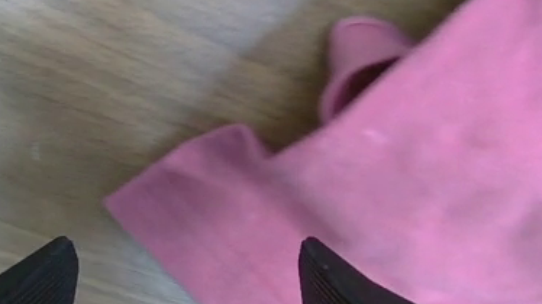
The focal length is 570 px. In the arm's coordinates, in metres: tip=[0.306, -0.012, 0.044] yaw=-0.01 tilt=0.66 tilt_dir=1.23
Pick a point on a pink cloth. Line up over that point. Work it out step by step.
Pink cloth: pixel (489, 180)
Spot straight below the gripper: (165, 217)
Gap right in the image ≈ 0.075 m
Gap up in the image ≈ 0.019 m
Image right, in the arm's axes = (cos(yaw), sin(yaw)) = (cos(-0.01), sin(-0.01)) = (1.000, -0.010)
Image up, in the arm's axes = (-sin(yaw), cos(yaw)) = (0.010, 1.000)
Move = gap right × image right + gap up × image up = 0.075 × (1.000, -0.010) + 0.019 × (0.010, 1.000) = (0.075, 0.018) m
Target = tip + move = (0.306, -0.012) + (0.075, 0.018) = (0.381, 0.006) m
Length of the move = √(0.075² + 0.018²) = 0.077 m
Lined up before the move (within 0.02 m)? 0.077 ≥ 0.02, so no
